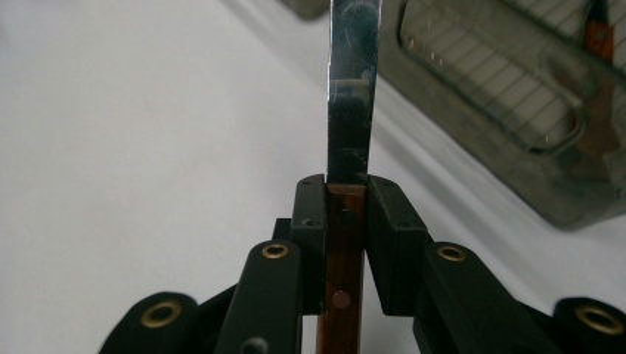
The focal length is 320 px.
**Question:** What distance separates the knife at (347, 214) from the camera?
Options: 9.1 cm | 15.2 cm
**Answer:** 9.1 cm

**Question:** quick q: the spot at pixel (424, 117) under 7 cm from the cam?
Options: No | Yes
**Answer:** No

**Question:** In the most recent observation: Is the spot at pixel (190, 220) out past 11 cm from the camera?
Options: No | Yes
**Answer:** Yes

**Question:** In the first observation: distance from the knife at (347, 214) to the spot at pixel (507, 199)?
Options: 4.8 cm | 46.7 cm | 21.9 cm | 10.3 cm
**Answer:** 10.3 cm

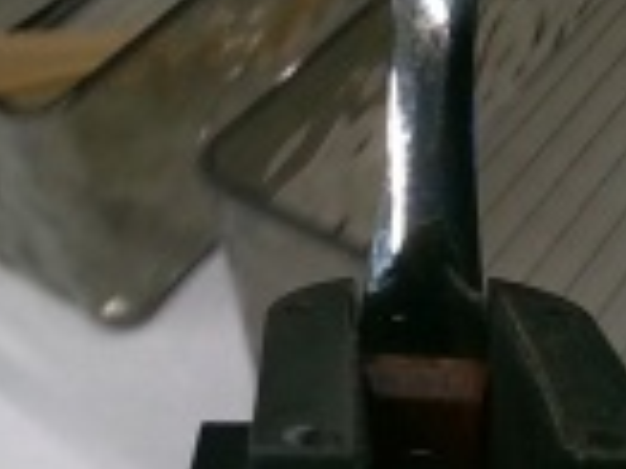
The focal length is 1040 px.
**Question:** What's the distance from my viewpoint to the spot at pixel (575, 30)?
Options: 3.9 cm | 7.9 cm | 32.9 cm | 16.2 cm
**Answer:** 32.9 cm

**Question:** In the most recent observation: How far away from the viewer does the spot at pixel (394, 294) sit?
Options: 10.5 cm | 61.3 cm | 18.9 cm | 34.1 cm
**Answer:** 10.5 cm

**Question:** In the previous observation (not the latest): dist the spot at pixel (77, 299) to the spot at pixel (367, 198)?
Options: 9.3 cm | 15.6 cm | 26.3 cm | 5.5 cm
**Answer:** 15.6 cm

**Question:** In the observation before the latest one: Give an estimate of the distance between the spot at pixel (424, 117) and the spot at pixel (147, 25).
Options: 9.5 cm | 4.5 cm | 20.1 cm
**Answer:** 20.1 cm

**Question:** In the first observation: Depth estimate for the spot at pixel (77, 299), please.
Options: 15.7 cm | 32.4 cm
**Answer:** 15.7 cm

